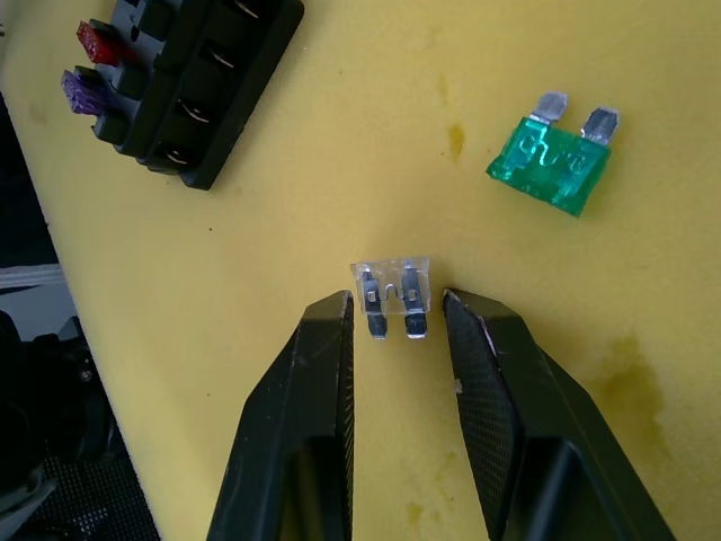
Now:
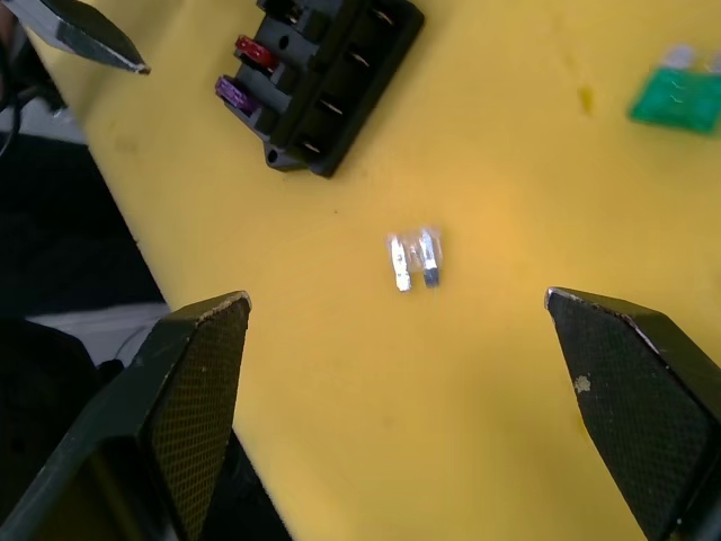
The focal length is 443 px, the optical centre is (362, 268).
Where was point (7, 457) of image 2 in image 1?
out of view
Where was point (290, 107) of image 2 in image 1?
[140, 114]
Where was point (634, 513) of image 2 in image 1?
on the gripper
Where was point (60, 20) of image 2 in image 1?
out of view
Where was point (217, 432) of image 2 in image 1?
on the gripper
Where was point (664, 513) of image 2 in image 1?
on the gripper
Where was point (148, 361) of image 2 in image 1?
on the gripper
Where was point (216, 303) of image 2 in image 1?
on the gripper
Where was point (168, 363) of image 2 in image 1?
on the gripper
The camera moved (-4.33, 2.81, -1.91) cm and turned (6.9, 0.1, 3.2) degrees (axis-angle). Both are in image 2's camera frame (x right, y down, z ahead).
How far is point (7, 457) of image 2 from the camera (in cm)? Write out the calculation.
Same point in image 1: out of view, so can't triangulate
Estimated depth ≈ 19.4 cm
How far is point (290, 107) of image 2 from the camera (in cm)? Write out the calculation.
Same point in image 1: (140, 114)
Lens distortion: small
Without the rotation = (140, 114) rotated by (-6.9, -0.1, -3.2) degrees = (140, 184)
Parallax in x = 140 - 290 = -150 px
Pixels from centre = 140 - 362 = -222 px
Depth = (focal length · move right - pixels from centre · move ahead) / parallax = (443 · (-4.33) - (-222) · (-1.91)) / (-150) = (-1918.19 - 424.02) / (-150) = -2342.21 / (-150) = 15.6 cm
